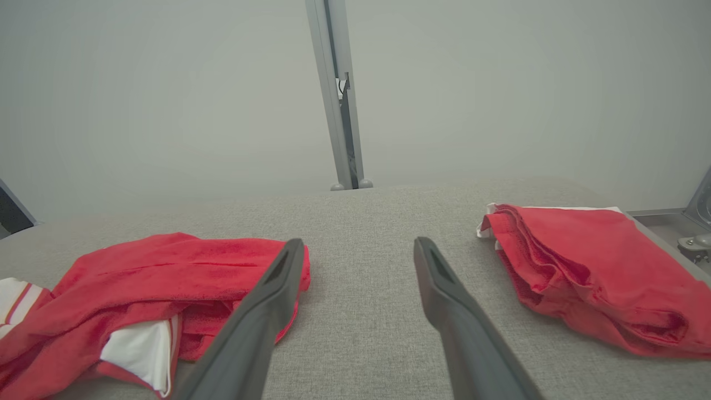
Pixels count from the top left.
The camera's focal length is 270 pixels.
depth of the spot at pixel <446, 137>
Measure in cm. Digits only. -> 67.0
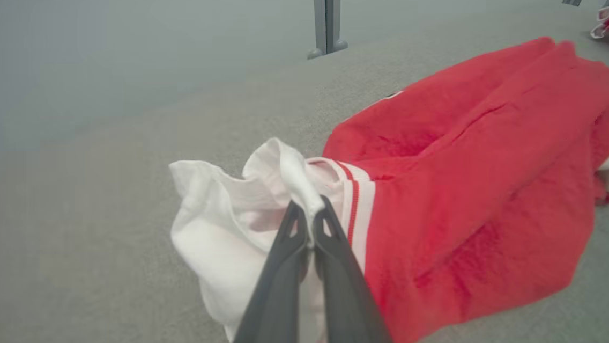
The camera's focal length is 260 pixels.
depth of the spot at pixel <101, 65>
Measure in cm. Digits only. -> 48.8
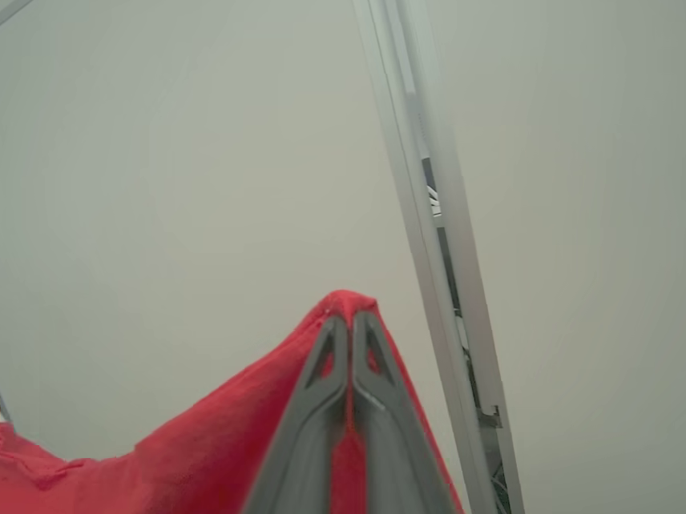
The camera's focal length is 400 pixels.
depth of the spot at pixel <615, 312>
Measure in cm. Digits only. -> 42.7
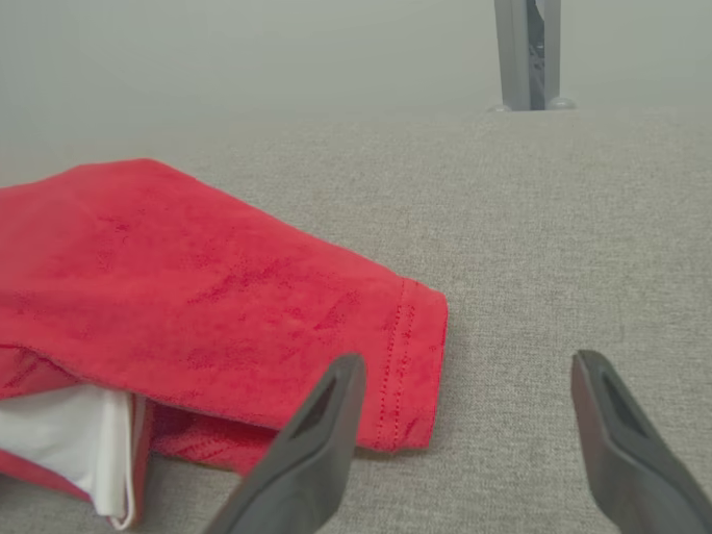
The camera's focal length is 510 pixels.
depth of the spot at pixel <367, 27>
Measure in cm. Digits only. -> 64.1
